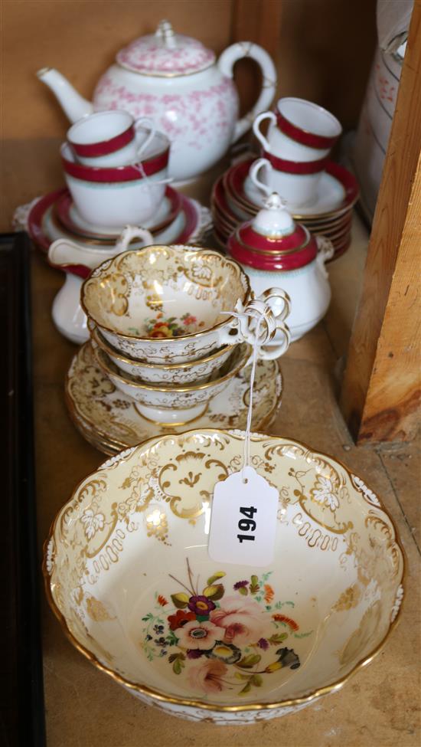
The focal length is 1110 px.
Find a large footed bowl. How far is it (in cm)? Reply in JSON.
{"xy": [212, 604], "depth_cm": 60.4}
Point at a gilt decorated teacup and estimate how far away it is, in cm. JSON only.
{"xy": [174, 394], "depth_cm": 66.8}
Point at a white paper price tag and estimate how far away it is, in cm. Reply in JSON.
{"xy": [243, 520], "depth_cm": 61.7}
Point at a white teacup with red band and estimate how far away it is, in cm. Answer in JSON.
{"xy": [119, 186], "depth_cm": 80.6}
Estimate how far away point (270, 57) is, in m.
0.91
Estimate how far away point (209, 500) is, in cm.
62.9
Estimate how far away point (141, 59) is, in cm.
86.8
